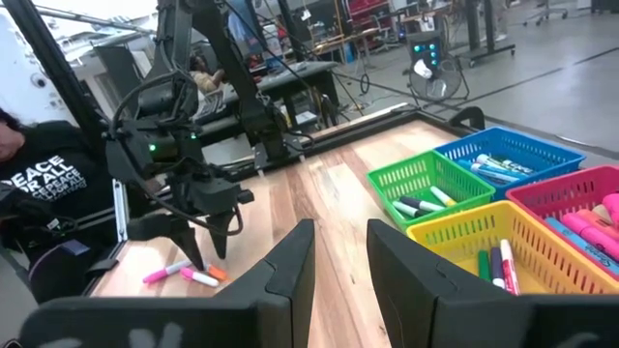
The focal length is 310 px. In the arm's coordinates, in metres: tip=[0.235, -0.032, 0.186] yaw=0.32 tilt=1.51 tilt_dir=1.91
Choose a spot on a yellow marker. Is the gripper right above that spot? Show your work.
Yellow marker: at (437, 192)
Where the gripper would land: below the image
Error right in the image ≈ 0.132 m
Error up in the image ≈ 0.312 m
Image right, in the arm's axes = (cos(yaw), sin(yaw)) = (cos(0.32), sin(0.32)) = (0.949, 0.315)
Image up, in the arm's axes = (-sin(yaw), cos(yaw)) = (-0.315, 0.949)
Move = error right * image right + error up * image up = 0.132 * (0.949, 0.315) + 0.312 * (-0.315, 0.949) = (0.027, 0.338) m
Target = tip + move = (0.235, -0.032) + (0.027, 0.338) = (0.262, 0.306) m
Distance to move = sqrt(0.027^2 + 0.338^2) = 0.339 m
Lined up (within 0.02 m)? 0.339 >= 0.02, so no
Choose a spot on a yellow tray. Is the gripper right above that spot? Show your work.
Yellow tray: at (555, 271)
Where the gripper would land: below the image
Error right in the image ≈ 0.166 m
Error up in the image ≈ 0.120 m
Image right, in the arm's axes = (cos(yaw), sin(yaw)) = (cos(0.32), sin(0.32)) = (0.949, 0.315)
Image up, in the arm's axes = (-sin(yaw), cos(yaw)) = (-0.315, 0.949)
Move = error right * image right + error up * image up = 0.166 * (0.949, 0.315) + 0.120 * (-0.315, 0.949) = (0.120, 0.166) m
Target = tip + move = (0.235, -0.032) + (0.120, 0.166) = (0.355, 0.134) m
Distance to move = sqrt(0.120^2 + 0.166^2) = 0.205 m
Lined up (within 0.02 m)? 0.205 >= 0.02, so no
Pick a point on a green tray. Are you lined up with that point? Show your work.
Green tray: at (407, 178)
Where the gripper would land: below the image
Error right in the image ≈ 0.100 m
Error up in the image ≈ 0.348 m
Image right, in the arm's axes = (cos(yaw), sin(yaw)) = (cos(0.32), sin(0.32)) = (0.949, 0.315)
Image up, in the arm's axes = (-sin(yaw), cos(yaw)) = (-0.315, 0.949)
Move = error right * image right + error up * image up = 0.100 * (0.949, 0.315) + 0.348 * (-0.315, 0.949) = (-0.015, 0.362) m
Target = tip + move = (0.235, -0.032) + (-0.015, 0.362) = (0.220, 0.330) m
Distance to move = sqrt((-0.015)^2 + 0.362^2) = 0.362 m
Lined up (within 0.02 m)? 0.362 >= 0.02, so no
